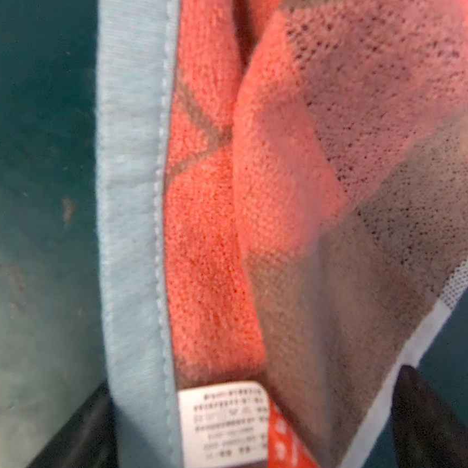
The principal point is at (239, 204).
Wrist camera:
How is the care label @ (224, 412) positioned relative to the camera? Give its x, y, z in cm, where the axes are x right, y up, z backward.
-0.5, -4.7, -8.2

